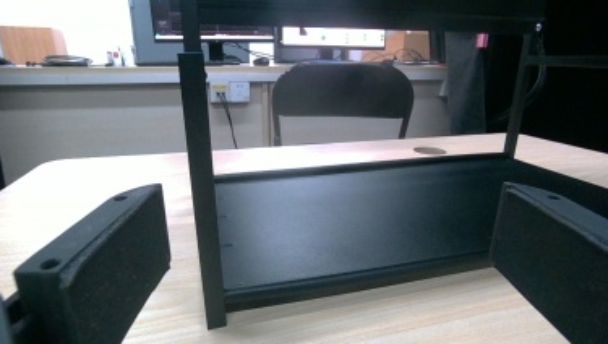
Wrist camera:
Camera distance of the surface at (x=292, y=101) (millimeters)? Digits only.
1164

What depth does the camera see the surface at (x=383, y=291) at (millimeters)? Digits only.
242

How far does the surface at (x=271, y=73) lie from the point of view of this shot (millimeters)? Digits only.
1572

